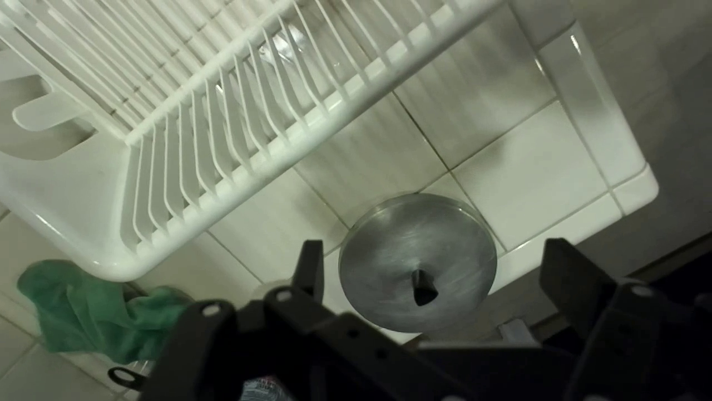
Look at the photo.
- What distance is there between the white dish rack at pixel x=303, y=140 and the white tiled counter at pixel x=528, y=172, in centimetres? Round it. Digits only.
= 23
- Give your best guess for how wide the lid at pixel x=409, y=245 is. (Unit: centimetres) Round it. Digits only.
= 15
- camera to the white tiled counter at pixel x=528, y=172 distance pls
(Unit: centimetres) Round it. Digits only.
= 38
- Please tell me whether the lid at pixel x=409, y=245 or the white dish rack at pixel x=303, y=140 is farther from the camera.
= lid
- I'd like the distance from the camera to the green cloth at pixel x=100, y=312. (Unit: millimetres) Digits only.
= 404
